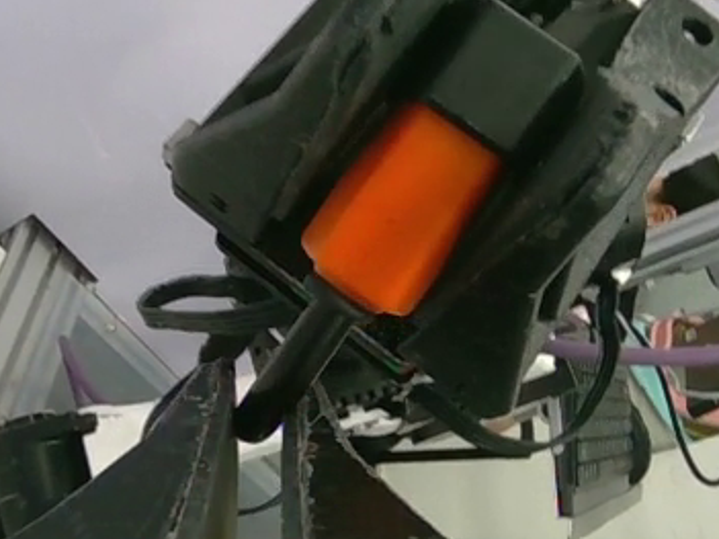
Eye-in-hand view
line length the surface at (658, 470) to the surface at (521, 499) (feet)	1.4
sensor-to-surface at (660, 472) distance (feet)	8.5
the surface at (517, 521) ↔ the surface at (37, 374) distance (feet)	7.3
distance from camera to the surface at (597, 425) (feet)	2.6
nearer of the surface at (658, 470) and the surface at (37, 374)	surface at (37, 374)
farther object (the surface at (521, 499) | the surface at (130, 208))	surface at (521, 499)
